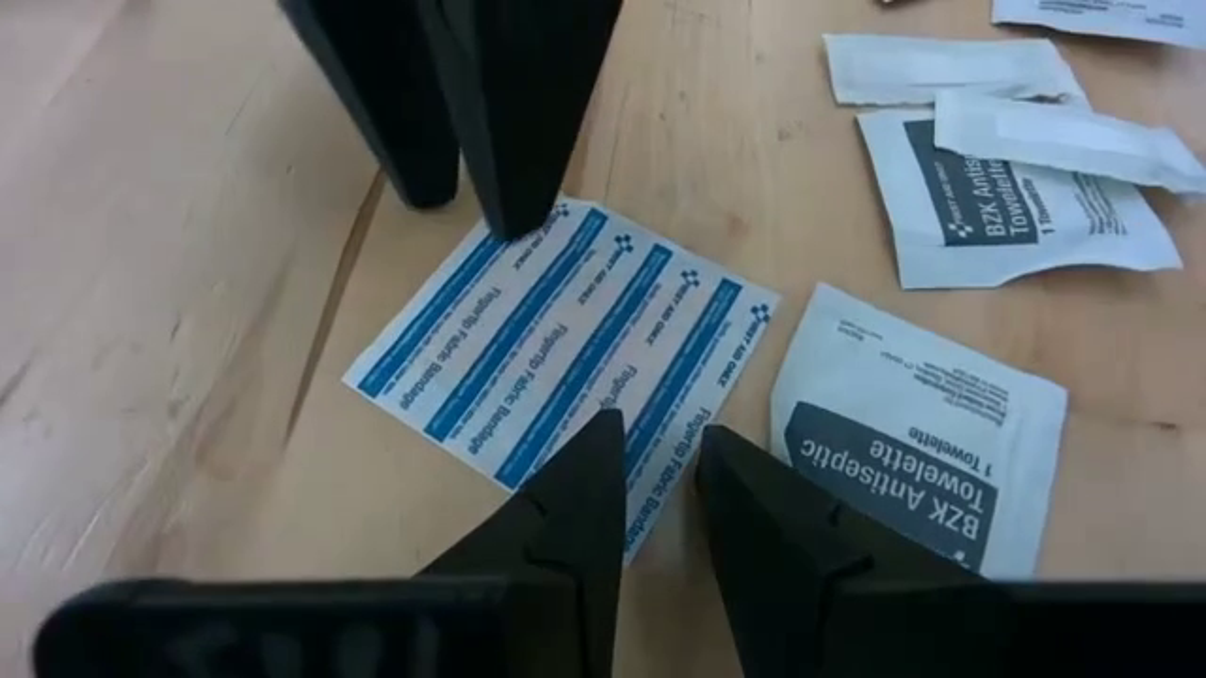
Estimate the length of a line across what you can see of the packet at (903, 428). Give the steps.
Physical span ≈ 5.3 cm
Endpoints: (778, 374), (1051, 494)
Apparent span = √((1051 - 778)² + (494 - 374)²) = 298 px
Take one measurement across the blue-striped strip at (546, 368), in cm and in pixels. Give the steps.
Physical span ≈ 6.4 cm
Endpoints: (484, 475), (634, 222)
Apparent span = √((634 - 484)² + (475 - 222)²) = 294 px
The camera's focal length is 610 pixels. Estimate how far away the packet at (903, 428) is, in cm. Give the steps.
Depth = focal length · physical span / apparent span = 610 · 5.3 / 298 = 10.8 cm
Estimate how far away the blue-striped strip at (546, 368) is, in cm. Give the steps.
Depth = focal length · physical span / apparent span = 610 · 6.4 / 294 = 13.3 cm
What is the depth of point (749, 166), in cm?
14.5
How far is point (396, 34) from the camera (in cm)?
10.8
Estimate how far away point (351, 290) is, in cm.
13.0
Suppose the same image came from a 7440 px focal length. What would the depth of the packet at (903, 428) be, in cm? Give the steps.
Depth = focal length · physical span / apparent span = 7440 · 5.3 / 298 = 132.3 cm
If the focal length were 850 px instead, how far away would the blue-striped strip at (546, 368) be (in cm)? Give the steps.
Depth = focal length · physical span / apparent span = 850 · 6.4 / 294 = 18.5 cm
